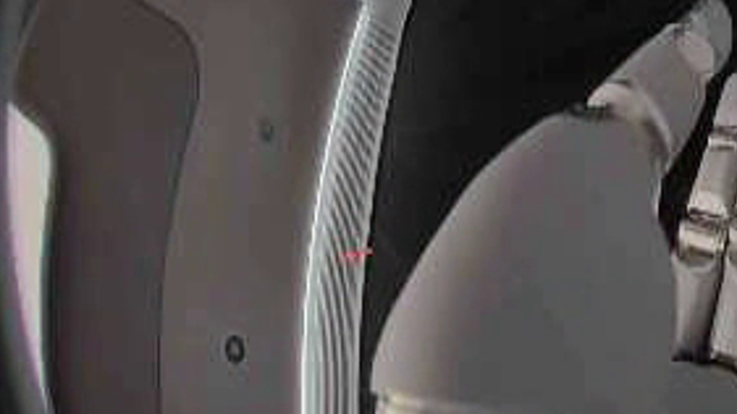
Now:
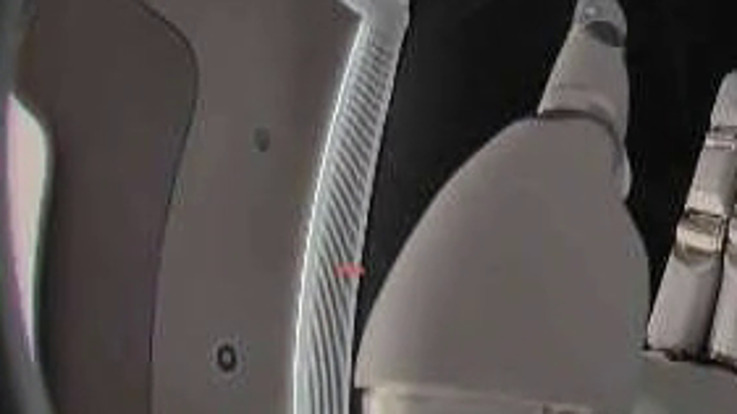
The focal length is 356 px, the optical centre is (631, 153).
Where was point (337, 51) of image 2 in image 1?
[338, 38]
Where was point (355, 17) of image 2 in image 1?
[355, 3]
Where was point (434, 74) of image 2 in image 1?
[435, 58]
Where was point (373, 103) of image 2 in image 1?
[376, 89]
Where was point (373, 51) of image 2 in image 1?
[375, 35]
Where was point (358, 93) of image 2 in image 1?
[360, 78]
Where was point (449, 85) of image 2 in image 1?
[451, 68]
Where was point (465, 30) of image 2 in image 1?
[466, 12]
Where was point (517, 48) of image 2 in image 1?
[519, 29]
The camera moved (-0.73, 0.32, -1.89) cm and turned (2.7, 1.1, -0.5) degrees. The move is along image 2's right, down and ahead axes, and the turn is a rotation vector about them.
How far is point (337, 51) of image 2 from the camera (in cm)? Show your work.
Match in image 1: (338, 38)
Lens distortion: too large to triangulate
Depth by eye ≈ 131.1 cm
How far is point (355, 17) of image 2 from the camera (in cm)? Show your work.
Match in image 1: (355, 3)
Lens distortion: too large to triangulate
Depth by eye ≈ 137.9 cm
